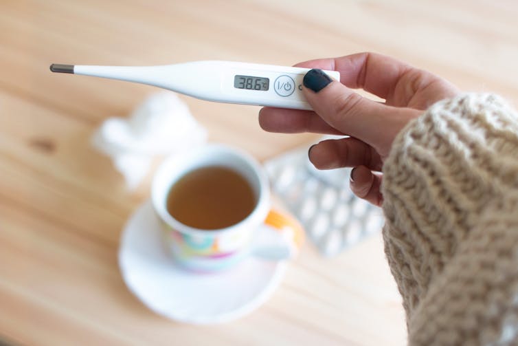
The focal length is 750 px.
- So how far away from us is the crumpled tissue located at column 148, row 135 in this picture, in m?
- 0.507m.
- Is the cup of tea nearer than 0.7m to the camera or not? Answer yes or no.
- Yes.
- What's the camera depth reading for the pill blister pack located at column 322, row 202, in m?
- 0.504m.
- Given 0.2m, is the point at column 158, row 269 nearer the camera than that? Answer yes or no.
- No.
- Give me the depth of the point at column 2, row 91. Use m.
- 0.543m.
